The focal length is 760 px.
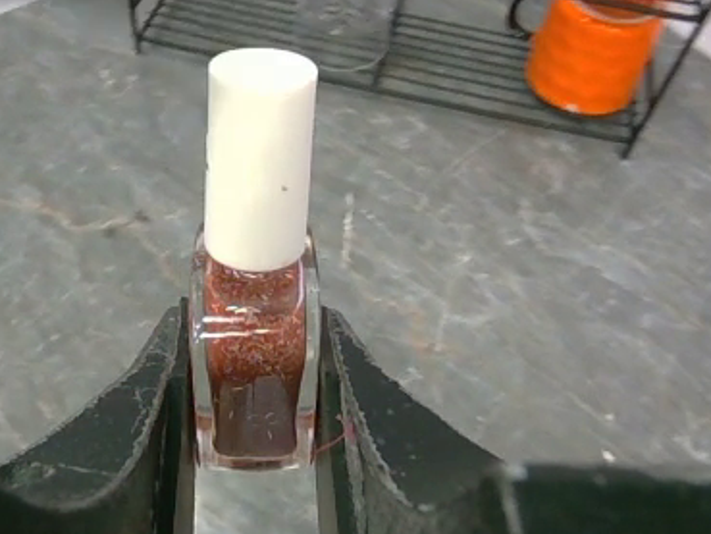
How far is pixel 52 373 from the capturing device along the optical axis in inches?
18.97

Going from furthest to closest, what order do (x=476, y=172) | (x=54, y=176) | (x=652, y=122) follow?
(x=652, y=122)
(x=476, y=172)
(x=54, y=176)

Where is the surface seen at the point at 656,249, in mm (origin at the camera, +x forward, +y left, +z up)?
(584, -221, 14)

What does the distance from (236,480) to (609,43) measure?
1.343 ft

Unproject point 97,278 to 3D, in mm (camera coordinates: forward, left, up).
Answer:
(521, 184, -8)

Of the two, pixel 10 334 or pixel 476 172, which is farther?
pixel 476 172

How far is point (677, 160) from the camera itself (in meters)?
0.633

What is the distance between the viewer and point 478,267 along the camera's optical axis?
1.835 feet

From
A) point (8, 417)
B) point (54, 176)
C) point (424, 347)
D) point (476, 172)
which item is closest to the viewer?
point (8, 417)

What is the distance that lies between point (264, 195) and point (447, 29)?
2.053 feet

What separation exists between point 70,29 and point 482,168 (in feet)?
1.267

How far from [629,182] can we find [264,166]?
0.563m

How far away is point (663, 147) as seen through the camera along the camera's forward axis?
640mm

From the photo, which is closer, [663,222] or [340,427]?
[340,427]

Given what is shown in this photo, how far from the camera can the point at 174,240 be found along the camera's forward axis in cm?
54.4

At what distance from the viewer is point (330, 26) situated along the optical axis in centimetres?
61.6

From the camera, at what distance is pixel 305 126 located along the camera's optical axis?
0.104 m

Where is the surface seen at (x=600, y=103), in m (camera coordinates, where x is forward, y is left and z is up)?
(0.618, -0.194, 0.131)

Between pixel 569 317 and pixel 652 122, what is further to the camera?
pixel 652 122

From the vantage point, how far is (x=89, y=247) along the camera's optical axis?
534 millimetres

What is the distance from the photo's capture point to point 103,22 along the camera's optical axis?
660 millimetres

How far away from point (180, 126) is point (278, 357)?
0.523 meters

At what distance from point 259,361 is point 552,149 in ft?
1.816
